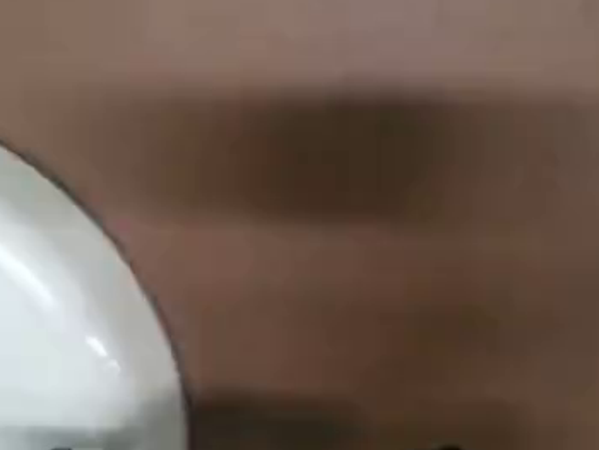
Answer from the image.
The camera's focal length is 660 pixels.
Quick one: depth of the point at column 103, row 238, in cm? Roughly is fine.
17 cm
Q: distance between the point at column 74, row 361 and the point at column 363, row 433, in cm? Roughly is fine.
8 cm
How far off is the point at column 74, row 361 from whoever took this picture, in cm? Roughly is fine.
15 cm
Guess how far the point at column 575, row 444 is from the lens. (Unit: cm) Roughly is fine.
17 cm
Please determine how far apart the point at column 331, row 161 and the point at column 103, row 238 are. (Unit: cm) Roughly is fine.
6 cm
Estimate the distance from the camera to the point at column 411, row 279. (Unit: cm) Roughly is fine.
17 cm
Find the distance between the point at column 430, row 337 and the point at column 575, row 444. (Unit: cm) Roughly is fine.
5 cm
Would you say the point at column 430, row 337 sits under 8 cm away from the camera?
No
